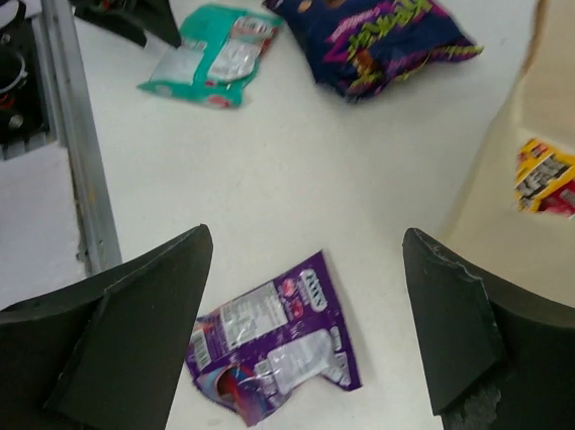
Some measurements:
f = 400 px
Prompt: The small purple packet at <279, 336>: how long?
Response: About 15.7 centimeters

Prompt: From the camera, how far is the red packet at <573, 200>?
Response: About 39.9 centimeters

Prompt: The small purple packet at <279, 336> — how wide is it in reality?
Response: About 10.9 centimeters

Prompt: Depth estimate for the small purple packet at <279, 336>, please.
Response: About 37.6 centimeters

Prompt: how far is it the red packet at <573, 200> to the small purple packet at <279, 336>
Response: About 32.4 centimeters

